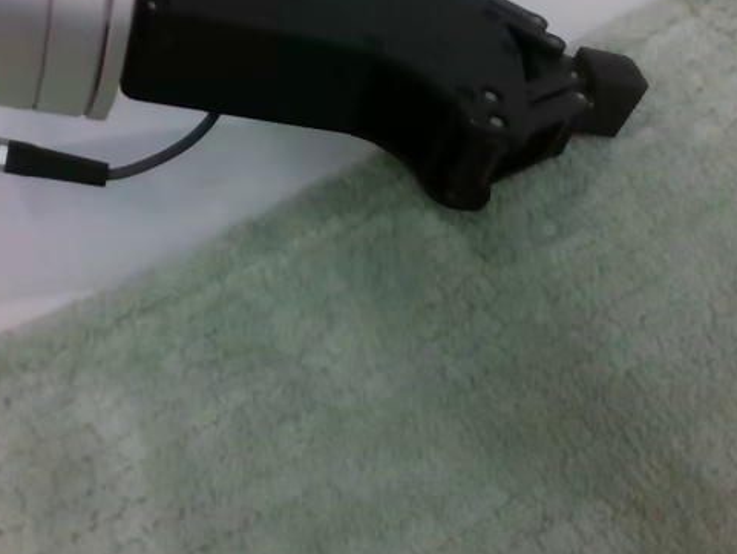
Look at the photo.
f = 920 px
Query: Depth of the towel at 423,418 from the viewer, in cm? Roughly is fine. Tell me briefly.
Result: Roughly 23 centimetres.
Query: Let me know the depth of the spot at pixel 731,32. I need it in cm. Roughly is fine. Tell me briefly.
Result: Around 29 centimetres.
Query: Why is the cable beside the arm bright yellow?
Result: The cable isn't yellow; it is dark grey or black.
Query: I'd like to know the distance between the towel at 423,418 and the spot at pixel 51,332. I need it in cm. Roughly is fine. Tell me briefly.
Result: ~10 centimetres
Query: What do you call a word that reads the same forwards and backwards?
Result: It is called a palindrome.
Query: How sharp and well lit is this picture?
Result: Soft and slightly blurry, with dim lighting.
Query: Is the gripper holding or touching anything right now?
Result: It doesn't appear to be holding an object, but its tip is at or just above a pale green, fuzzy surface.
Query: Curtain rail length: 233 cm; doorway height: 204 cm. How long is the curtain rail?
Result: The curtain rail is 233 cm long.
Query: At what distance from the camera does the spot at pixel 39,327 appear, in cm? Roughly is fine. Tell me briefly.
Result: Approximately 25 centimetres.
